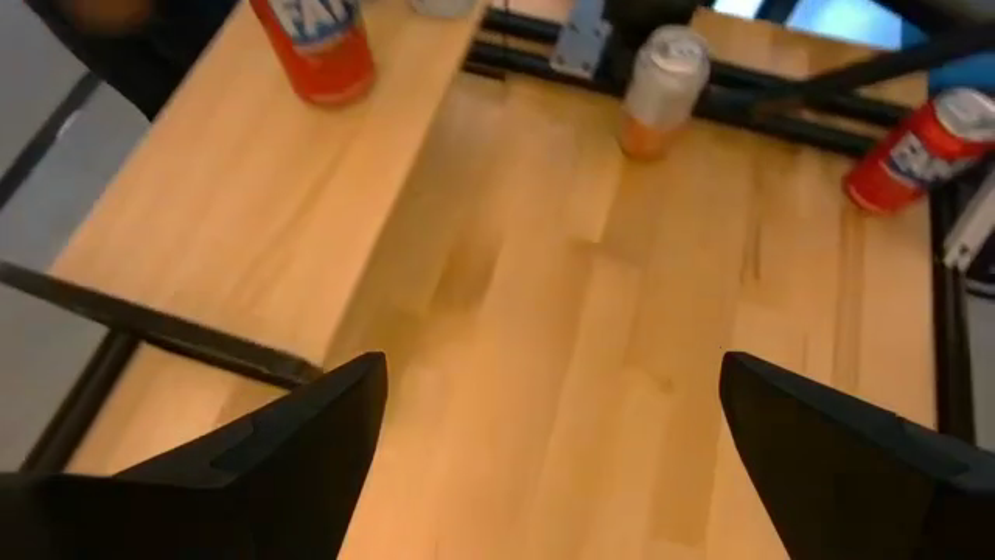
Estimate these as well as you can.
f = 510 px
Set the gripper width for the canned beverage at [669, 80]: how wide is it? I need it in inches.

~2.5 in.

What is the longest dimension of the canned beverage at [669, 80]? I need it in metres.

~0.126 m.

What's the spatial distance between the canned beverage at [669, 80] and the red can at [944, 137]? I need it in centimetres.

~23.4 cm.

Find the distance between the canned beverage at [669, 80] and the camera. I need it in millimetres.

~445 mm.

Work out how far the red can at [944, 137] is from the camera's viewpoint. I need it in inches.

~16.6 in.

